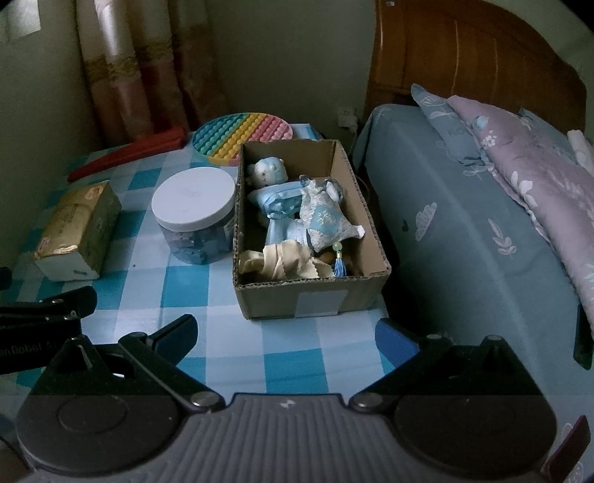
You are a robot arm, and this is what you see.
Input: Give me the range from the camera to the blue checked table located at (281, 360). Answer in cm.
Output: 24.1 cm from the camera.
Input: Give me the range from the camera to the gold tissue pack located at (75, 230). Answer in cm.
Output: It's about 26.0 cm away.
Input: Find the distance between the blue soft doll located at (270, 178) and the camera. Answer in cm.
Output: It's roughly 33.8 cm from the lens.
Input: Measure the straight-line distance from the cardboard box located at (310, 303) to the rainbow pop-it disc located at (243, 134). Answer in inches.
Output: approx 14.7 in
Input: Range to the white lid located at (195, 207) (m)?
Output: It's 0.267 m away.
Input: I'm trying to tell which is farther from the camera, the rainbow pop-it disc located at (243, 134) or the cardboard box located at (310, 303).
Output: Probably the rainbow pop-it disc.
